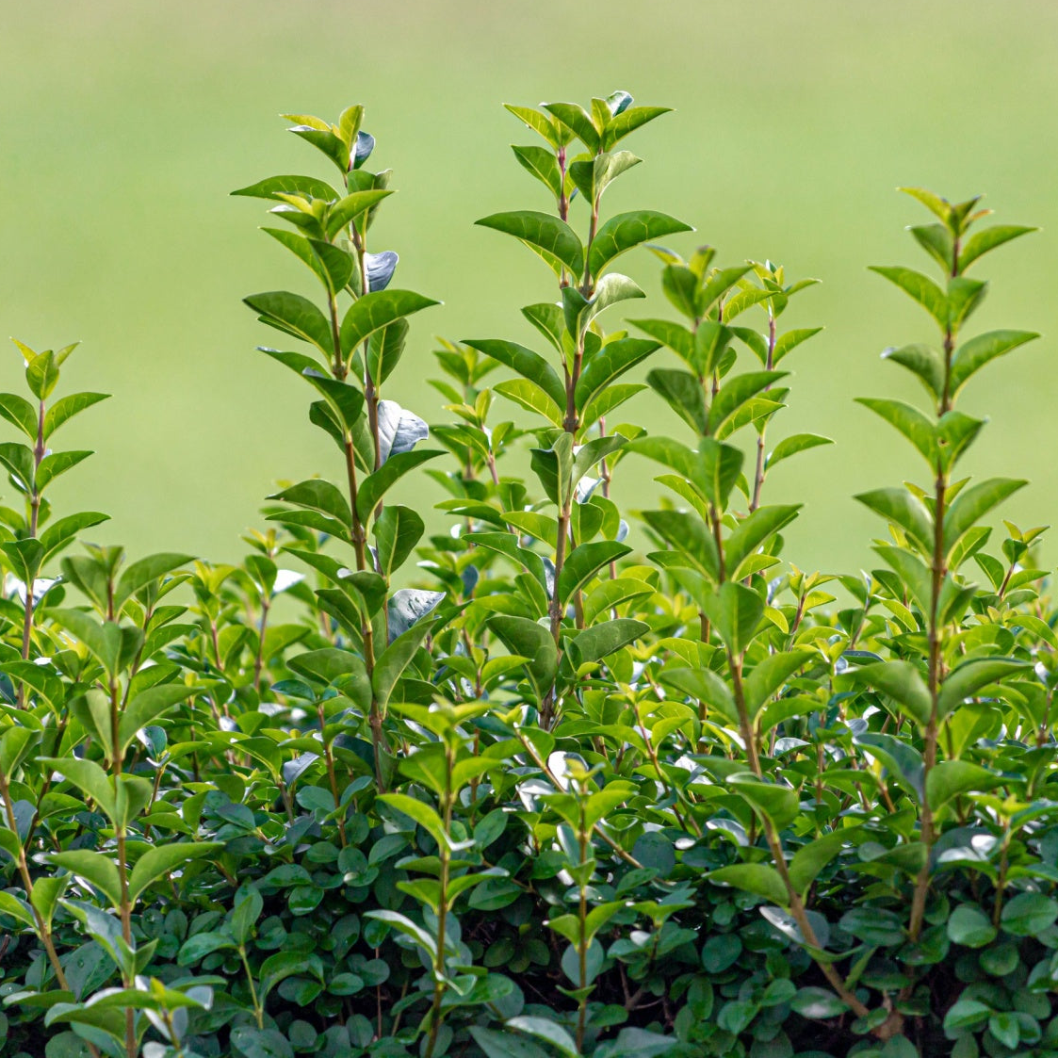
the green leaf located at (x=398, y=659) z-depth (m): 0.887
